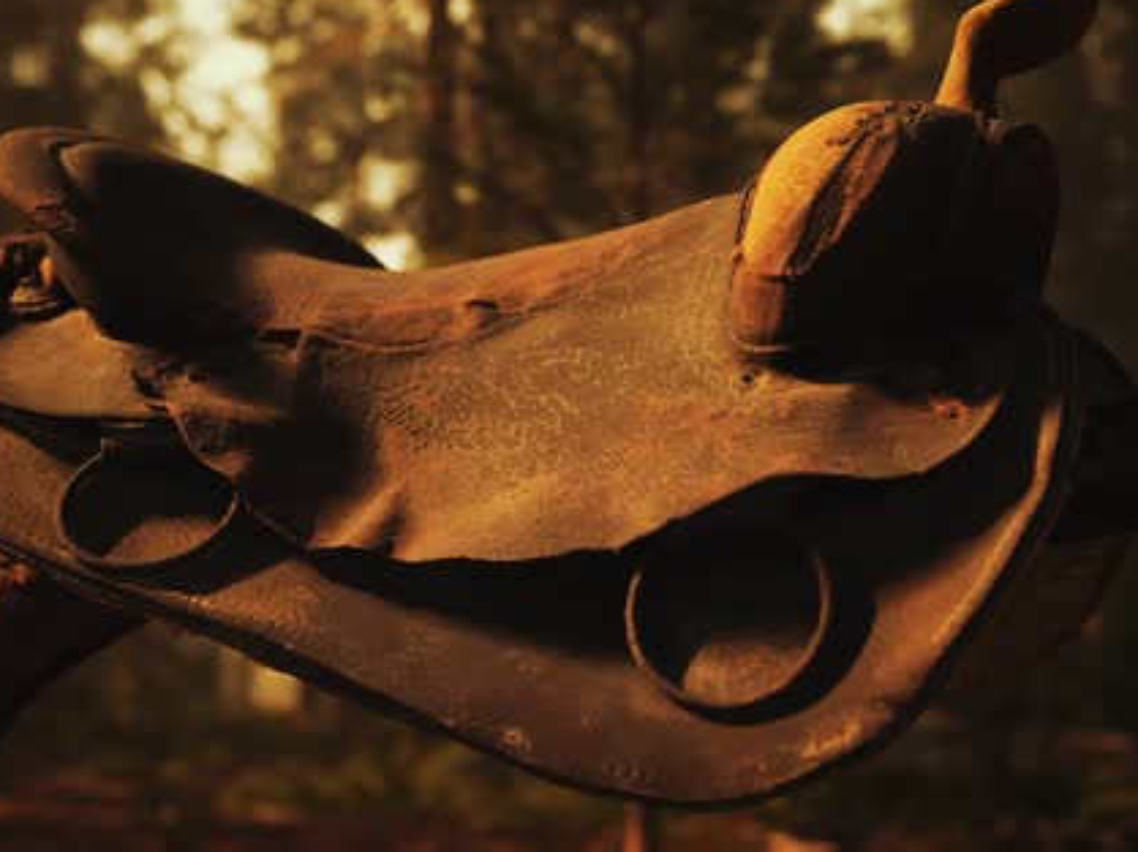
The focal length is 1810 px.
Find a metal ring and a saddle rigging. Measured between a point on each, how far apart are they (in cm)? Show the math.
Metal ring: pixel (728, 621), depth ≈ 77.9 cm
Saddle rigging: pixel (543, 436), depth ≈ 83.9 cm
Gap in the image plane ≈ 11.2 cm
Depth gap = 83.9 - 77.9 = 6.0 cm
Straight-line distance = √(gap in the image plane² + depth gap²) = √(11.2² + 6.0²) = 12.7 cm
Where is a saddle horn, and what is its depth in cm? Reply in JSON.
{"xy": [886, 183], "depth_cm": 78.7}
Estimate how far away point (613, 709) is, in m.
0.767
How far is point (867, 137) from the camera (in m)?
0.806
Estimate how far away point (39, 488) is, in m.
0.971
